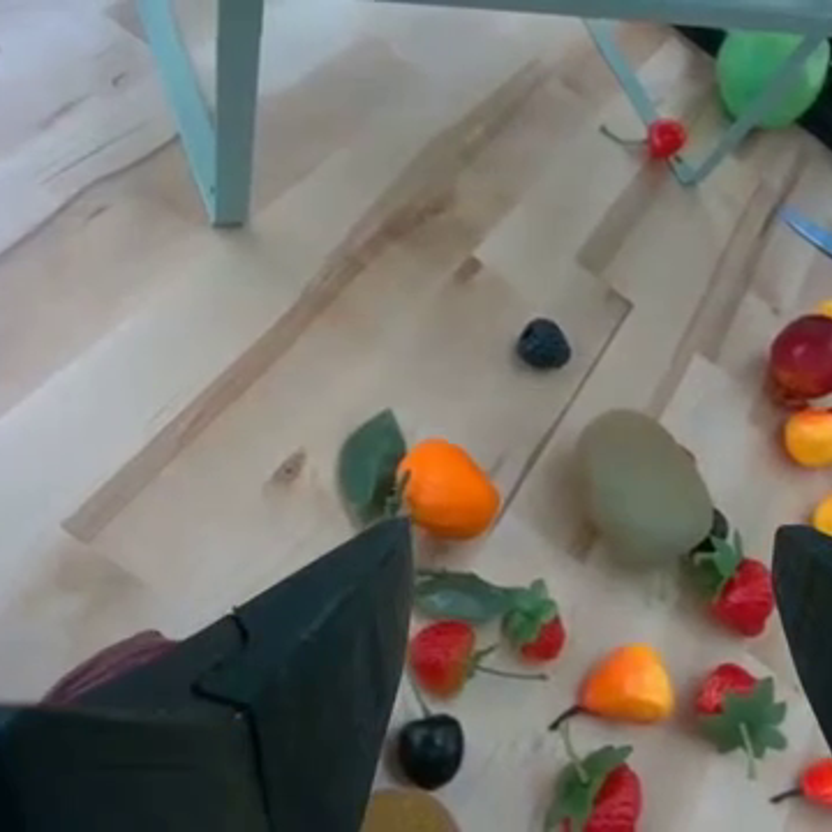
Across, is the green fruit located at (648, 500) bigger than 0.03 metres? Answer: yes
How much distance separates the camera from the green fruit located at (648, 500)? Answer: 0.320 metres
